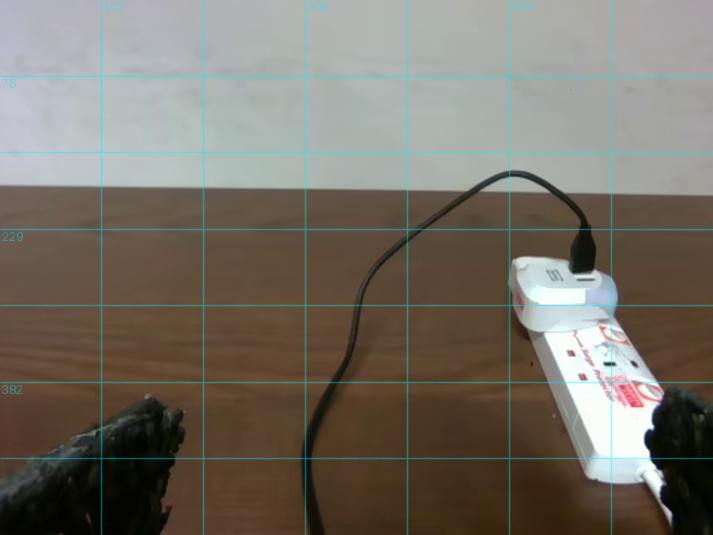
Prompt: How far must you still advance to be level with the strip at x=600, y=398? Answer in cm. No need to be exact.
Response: Around 16 centimeters to go.

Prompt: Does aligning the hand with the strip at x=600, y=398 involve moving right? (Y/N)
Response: Y.

